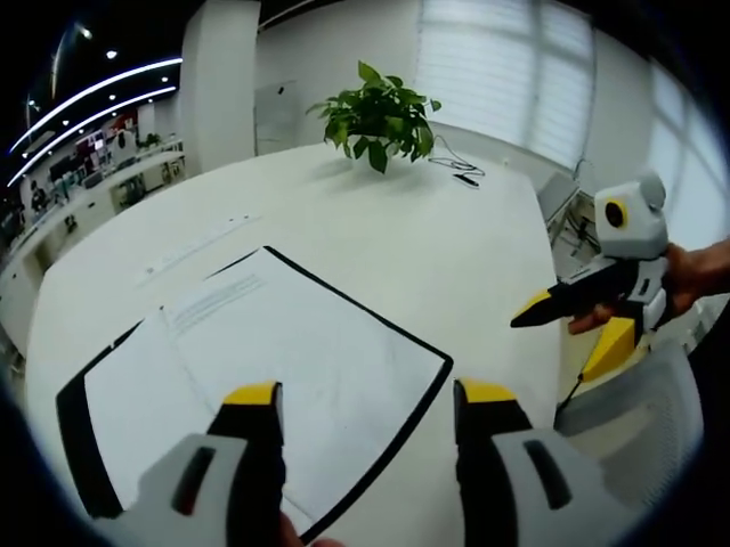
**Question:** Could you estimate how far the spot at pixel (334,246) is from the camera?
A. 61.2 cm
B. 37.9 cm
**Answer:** B

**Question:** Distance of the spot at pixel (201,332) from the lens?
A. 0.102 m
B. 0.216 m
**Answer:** B

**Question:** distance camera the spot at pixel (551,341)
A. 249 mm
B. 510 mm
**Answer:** A

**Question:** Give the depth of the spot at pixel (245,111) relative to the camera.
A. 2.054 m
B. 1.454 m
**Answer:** A

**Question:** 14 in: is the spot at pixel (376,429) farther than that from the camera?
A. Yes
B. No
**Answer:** B

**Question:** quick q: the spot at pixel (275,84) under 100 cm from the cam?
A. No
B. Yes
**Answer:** A

